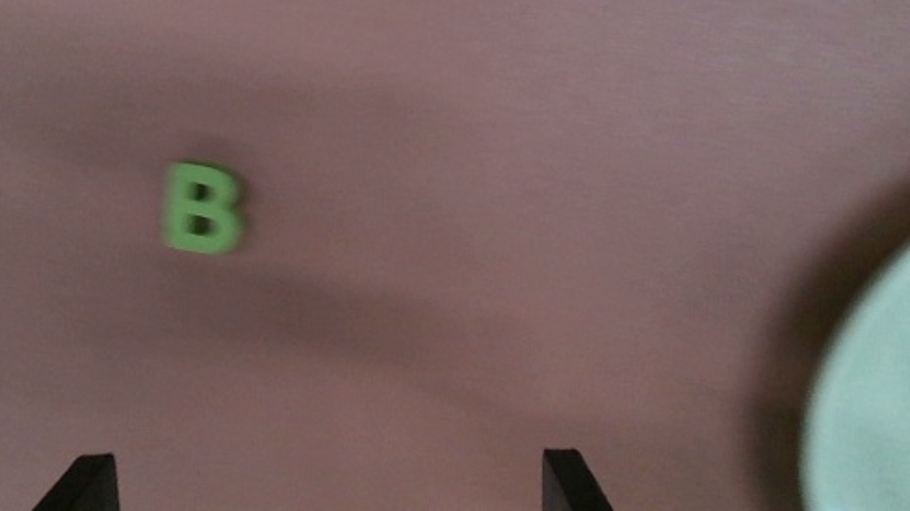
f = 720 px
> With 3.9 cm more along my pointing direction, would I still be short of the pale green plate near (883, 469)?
yes
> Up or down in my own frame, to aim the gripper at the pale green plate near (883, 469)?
down
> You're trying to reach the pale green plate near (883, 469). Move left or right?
right
